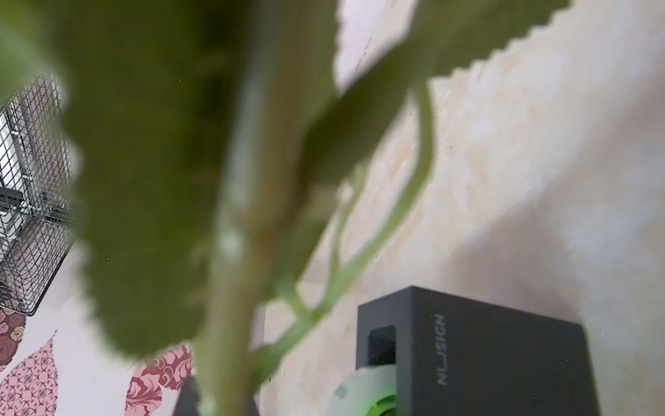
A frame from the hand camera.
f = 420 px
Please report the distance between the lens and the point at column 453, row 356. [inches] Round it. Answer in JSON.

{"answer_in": 6}

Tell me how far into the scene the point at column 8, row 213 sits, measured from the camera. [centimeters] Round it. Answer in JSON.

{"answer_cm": 60}

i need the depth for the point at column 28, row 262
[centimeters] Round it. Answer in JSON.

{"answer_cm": 59}

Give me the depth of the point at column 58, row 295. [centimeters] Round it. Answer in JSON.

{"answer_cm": 61}

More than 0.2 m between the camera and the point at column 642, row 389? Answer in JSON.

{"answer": false}

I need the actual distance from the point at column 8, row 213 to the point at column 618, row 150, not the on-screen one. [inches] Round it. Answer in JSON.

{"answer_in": 30}

